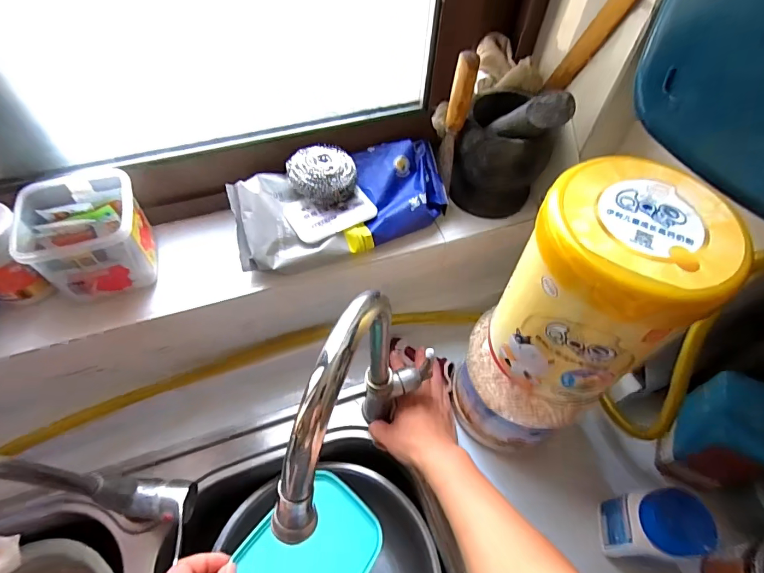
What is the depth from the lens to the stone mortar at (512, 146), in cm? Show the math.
Opposite edges: (547, 90), (478, 217)
Physical size parallel to the image plane ~ 17.4 cm
Apparent size = sqrt((547 - 478)**2 + (217 - 90)**2) = 145 px
Focal length ~ 430 px
Depth = focal length * physical size / apparent size = 430 * 17.4 / 145 = 51.6 cm
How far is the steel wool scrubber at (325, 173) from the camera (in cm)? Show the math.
Opposite edges: (286, 173), (357, 173)
Physical size parallel to the image plane ~ 8.3 cm
Apparent size = 357 - 286 = 71 px
Depth = focal length * physical size / apparent size = 430 * 8.3 / 71 = 50.3 cm
